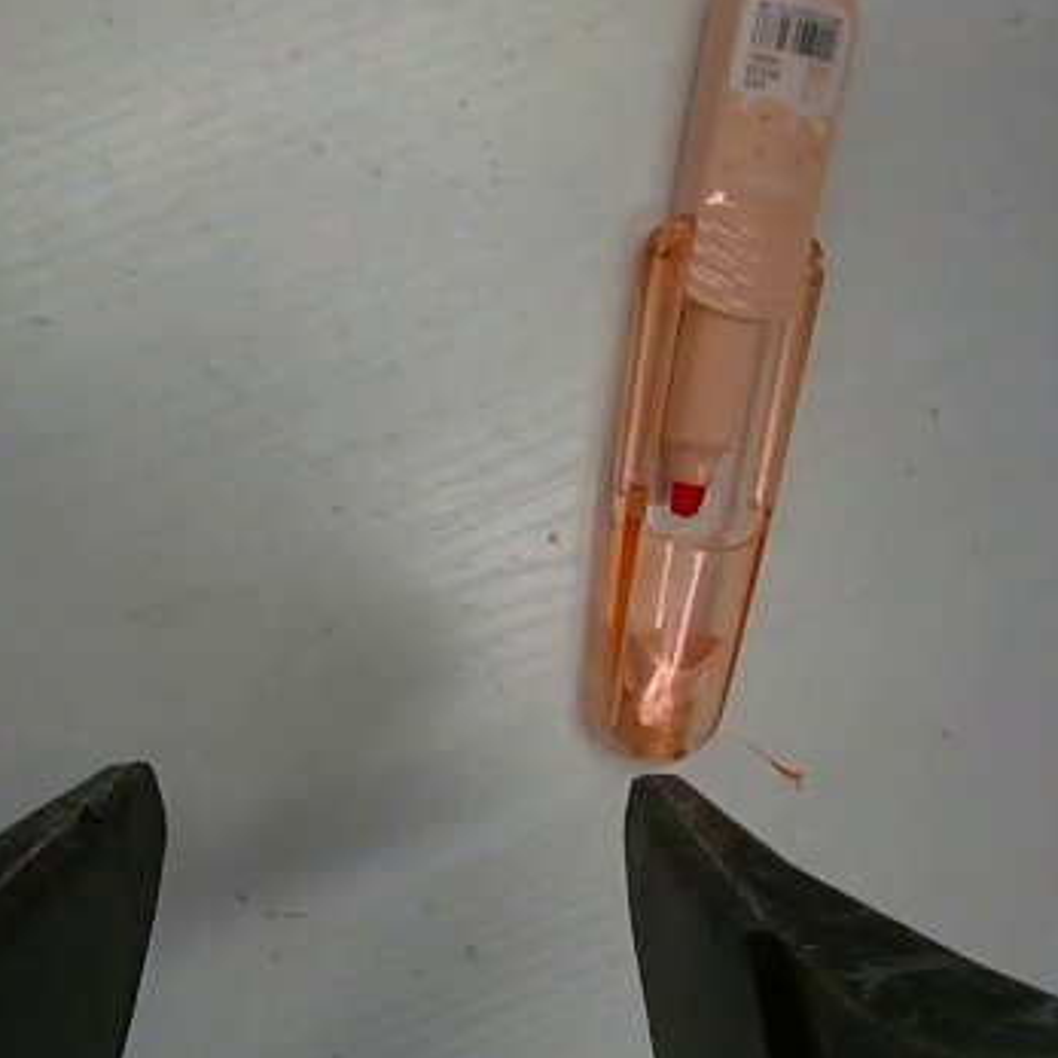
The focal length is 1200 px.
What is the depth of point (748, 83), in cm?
16.8
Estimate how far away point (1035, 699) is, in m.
0.222
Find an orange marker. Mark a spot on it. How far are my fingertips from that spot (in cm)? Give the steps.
Where the fingertips would meet: at (388, 799), depth ≈ 14.9 cm
Orange marker: at (730, 300), depth ≈ 17.6 cm
Ahead = object depth - fingertip depth = 17.6 - 14.9 = 2.7 cm
Right of the fingertips ≈ 4.9 cm
Down from the fingertips ≈ -7.0 cm
Distance = sqrt(ahead^2 + right^2 + down^2) = sqrt(2.7^2 + 4.9^2 + (-7.0)^2) = 9.0 cm
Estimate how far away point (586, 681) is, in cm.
19.8
